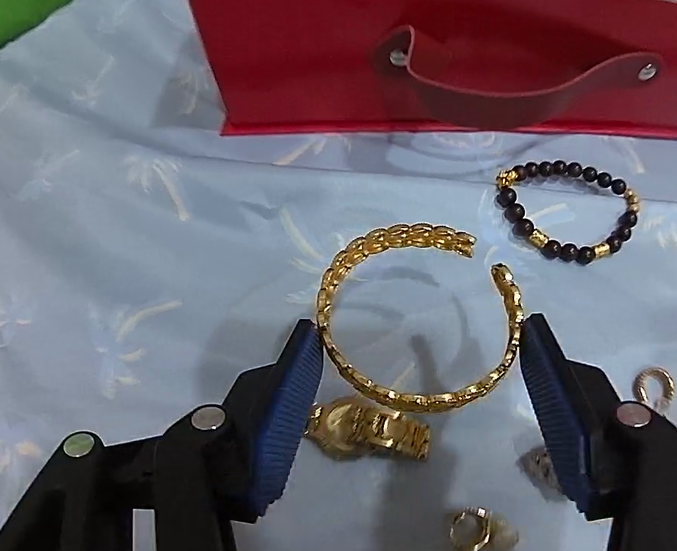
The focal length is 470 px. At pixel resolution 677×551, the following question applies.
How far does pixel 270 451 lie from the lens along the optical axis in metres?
0.078

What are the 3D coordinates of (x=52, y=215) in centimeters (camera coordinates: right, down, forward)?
(-15.8, -2.5, 22.0)

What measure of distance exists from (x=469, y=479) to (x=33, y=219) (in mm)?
246

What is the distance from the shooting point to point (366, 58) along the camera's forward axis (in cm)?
19.5

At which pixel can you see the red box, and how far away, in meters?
[282, 54], 0.197 meters

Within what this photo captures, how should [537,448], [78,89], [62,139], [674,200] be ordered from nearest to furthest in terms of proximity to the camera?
[537,448] → [674,200] → [62,139] → [78,89]

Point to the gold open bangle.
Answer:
[398, 236]

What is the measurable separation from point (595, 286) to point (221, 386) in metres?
0.159

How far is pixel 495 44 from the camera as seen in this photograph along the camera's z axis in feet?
0.594

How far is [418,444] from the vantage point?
0.148m

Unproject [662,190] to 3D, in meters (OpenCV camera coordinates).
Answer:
(0.171, -0.041, 0.202)

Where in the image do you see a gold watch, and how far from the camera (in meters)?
(368, 430), 0.148 meters

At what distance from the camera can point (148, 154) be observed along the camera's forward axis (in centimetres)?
22.3

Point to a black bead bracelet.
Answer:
(558, 167)

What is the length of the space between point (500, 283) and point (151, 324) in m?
0.138

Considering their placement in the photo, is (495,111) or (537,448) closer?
(537,448)

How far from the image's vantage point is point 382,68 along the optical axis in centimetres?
19.9

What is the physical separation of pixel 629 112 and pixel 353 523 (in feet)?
0.804

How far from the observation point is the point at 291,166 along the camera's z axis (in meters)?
0.215

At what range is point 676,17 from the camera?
0.494 ft

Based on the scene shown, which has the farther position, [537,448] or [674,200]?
[674,200]
